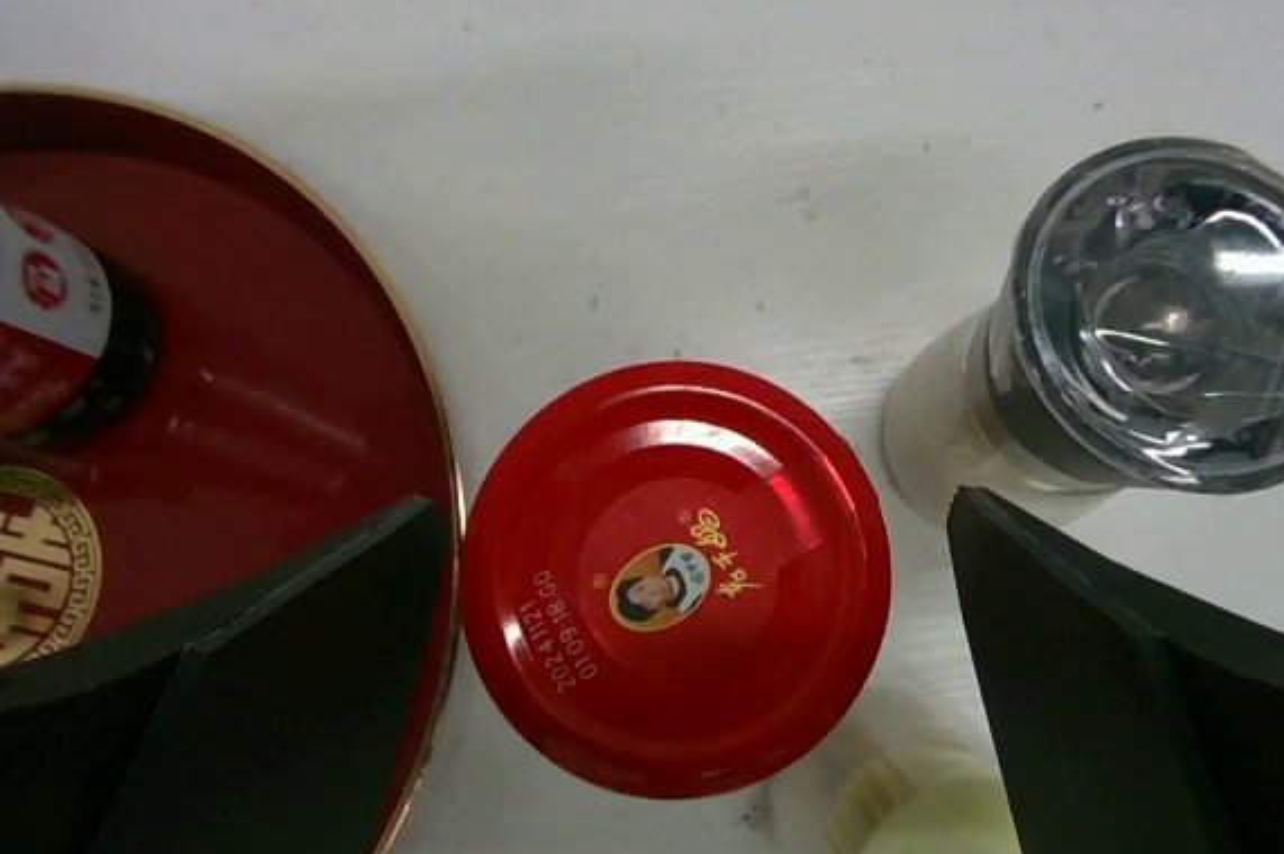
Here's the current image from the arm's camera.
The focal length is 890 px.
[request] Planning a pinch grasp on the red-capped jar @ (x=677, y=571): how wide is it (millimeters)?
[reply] 64
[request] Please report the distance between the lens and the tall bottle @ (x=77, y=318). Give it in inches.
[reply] 9.3
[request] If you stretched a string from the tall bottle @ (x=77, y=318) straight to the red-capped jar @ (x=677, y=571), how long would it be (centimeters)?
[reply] 20.3
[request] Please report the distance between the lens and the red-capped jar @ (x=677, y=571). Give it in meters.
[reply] 0.132
